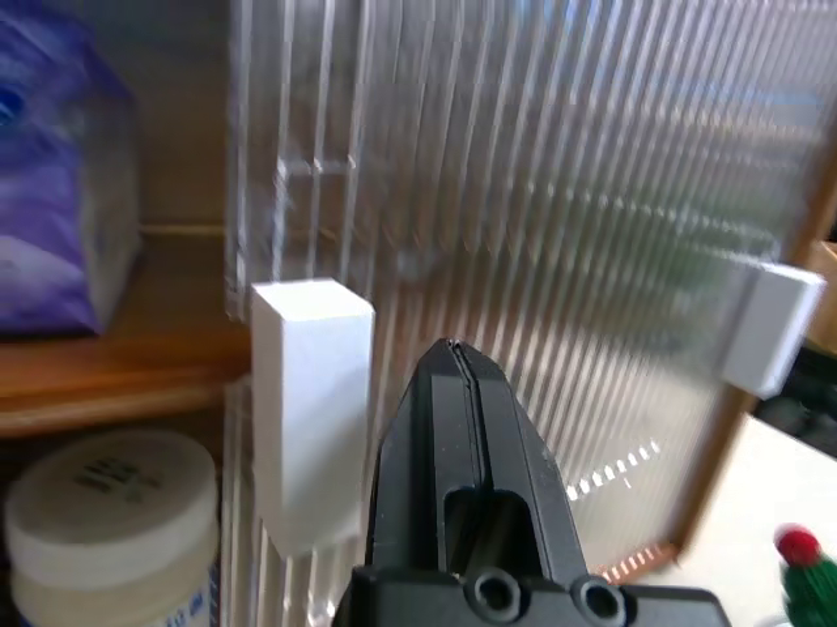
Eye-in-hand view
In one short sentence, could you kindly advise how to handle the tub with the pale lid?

Please grip it around its sides and keep it upright while lifting it.

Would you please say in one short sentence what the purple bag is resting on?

It is resting on a brown wooden shelf.

In this image, is the white handle at 310,406 narrower than 40 mm? Reply YES or NO.

YES

Can you estimate how long the white handle at 310,406 is? [mm] Digits only.

50

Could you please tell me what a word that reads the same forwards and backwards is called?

A palindrome

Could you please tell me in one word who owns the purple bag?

Unknown

